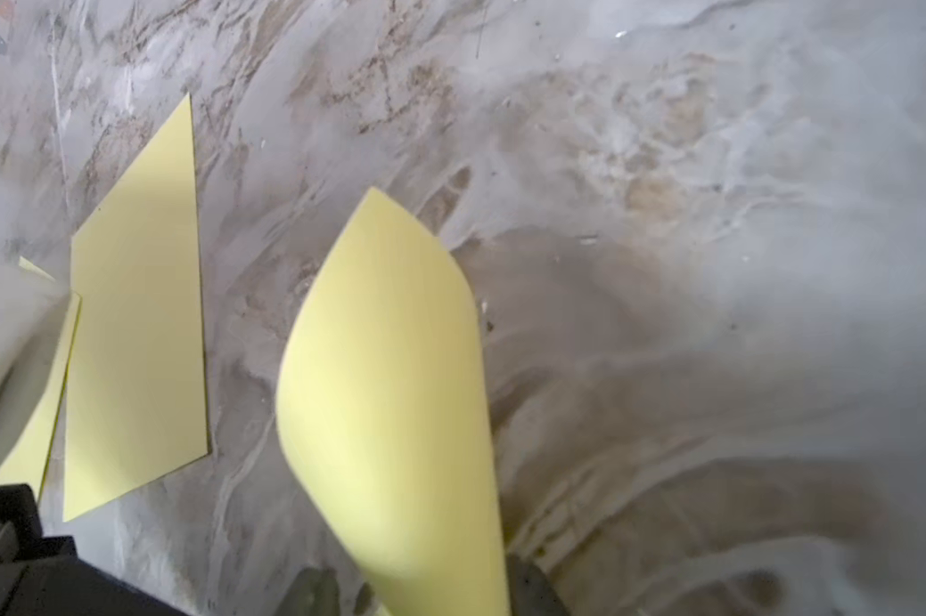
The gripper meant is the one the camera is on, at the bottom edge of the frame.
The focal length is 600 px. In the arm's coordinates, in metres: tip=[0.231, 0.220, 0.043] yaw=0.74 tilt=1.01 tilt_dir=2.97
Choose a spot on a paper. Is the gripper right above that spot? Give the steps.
Paper: at (138, 360)
Going straight down, the gripper lands at: (424, 596)
Gap right in the picture ~ -0.197 m
Gap up in the picture ~ 0.050 m
Picture right, in the arm's axes = (cos(yaw), sin(yaw)) = (cos(0.74), sin(0.74)) = (0.738, 0.674)
Picture up, in the arm's axes = (-sin(yaw), cos(yaw)) = (-0.674, 0.738)
Move = gap right * picture right + gap up * picture up = -0.197 * (0.738, 0.674) + 0.050 * (-0.674, 0.738) = (-0.179, -0.096) m
Target = tip + move = (0.231, 0.220) + (-0.179, -0.096) = (0.052, 0.124) m
Distance to move = sqrt((-0.179)**2 + (-0.096)**2) = 0.203 m
Lined up (within 0.02 m)? 0.203 >= 0.02, so no
